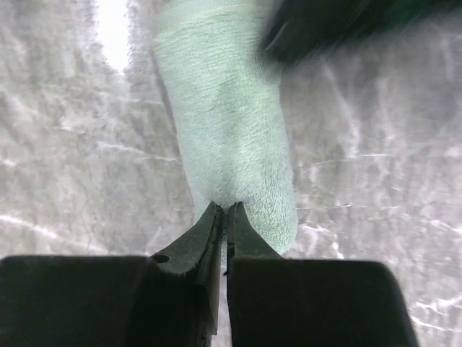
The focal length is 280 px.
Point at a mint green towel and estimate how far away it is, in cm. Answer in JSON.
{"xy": [224, 97], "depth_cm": 11.9}
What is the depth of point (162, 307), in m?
0.041
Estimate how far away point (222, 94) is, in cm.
11.8
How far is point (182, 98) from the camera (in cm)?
12.3
